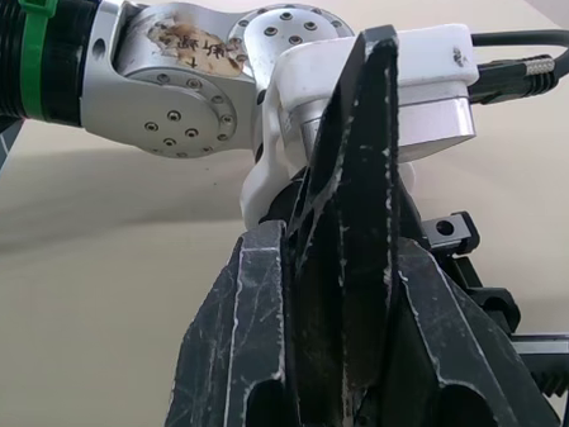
At what distance from the camera does pixel (x=33, y=233) appear? Measure in millimetres. Leave out the unit. 234
Camera-to-pixel (x=257, y=295) range? Measure in millimetres. Leave out the unit. 69
Report the depth value at pixel (x=287, y=74). Measure in millimetres. Leave out the unit. 120
